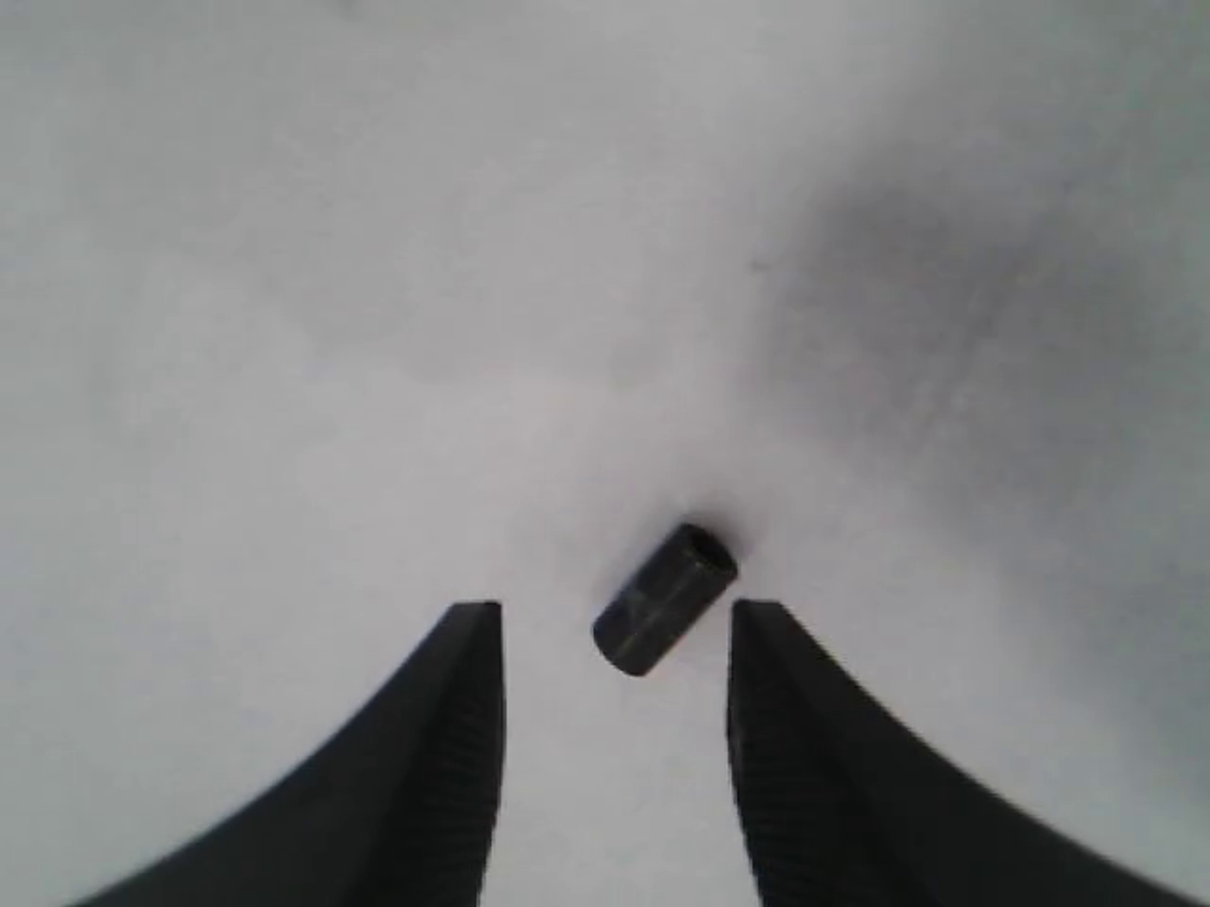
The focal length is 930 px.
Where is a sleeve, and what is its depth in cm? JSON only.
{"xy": [662, 598], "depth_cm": 21.4}
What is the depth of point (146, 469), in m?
0.254
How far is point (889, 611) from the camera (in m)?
0.224
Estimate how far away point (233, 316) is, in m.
0.237
